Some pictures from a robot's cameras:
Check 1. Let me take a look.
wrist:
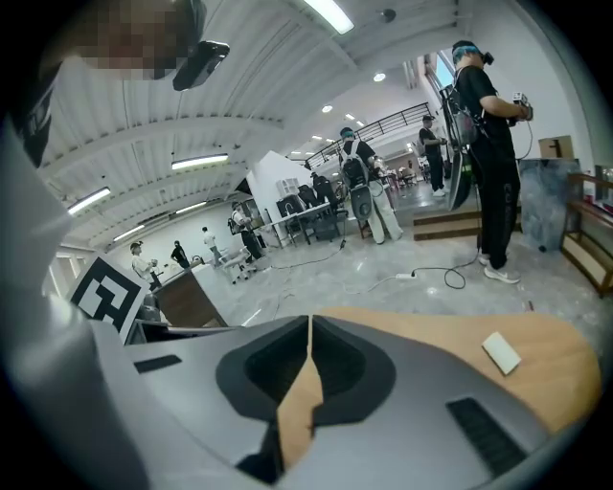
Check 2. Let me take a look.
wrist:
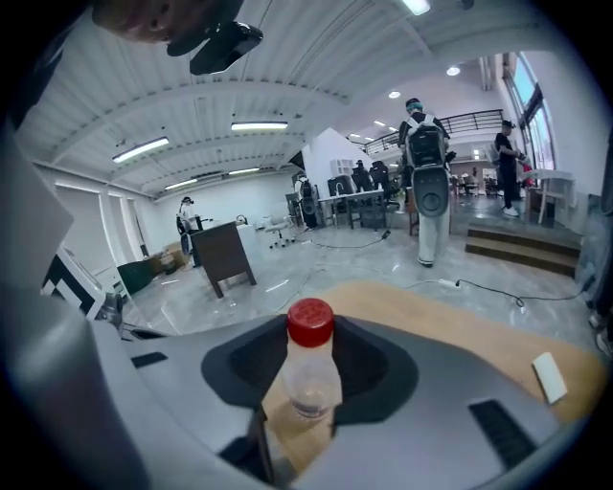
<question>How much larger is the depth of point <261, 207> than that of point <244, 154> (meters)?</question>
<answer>1.32 m</answer>
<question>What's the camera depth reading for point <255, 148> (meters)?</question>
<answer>3.86 m</answer>
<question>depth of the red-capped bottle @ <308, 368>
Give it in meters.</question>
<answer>0.25 m</answer>
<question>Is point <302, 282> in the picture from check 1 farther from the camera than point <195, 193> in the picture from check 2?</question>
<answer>no</answer>
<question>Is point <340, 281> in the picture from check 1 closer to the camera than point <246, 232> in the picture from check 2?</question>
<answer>yes</answer>
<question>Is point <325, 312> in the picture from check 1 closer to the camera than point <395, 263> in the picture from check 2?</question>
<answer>yes</answer>
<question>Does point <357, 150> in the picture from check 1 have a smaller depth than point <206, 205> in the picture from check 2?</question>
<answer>yes</answer>
